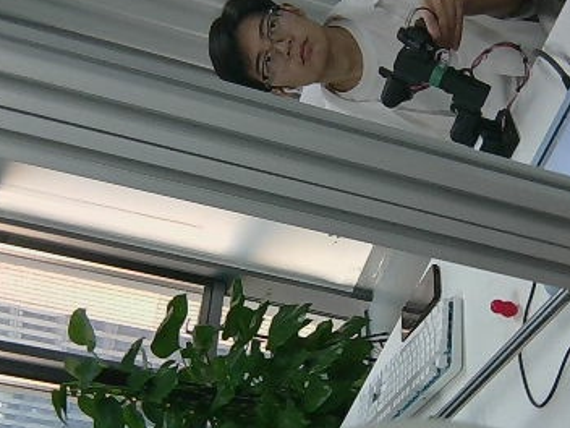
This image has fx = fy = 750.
Is the distance from the camera to pixel [368, 67] greater than the distance to pixel [504, 422]?
yes
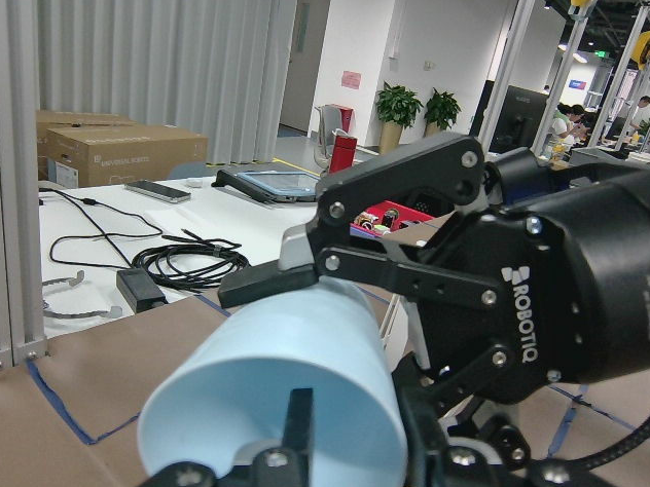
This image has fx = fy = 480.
Is the distance from the camera to pixel [597, 445] greater than the distance to pixel [59, 161]?
no
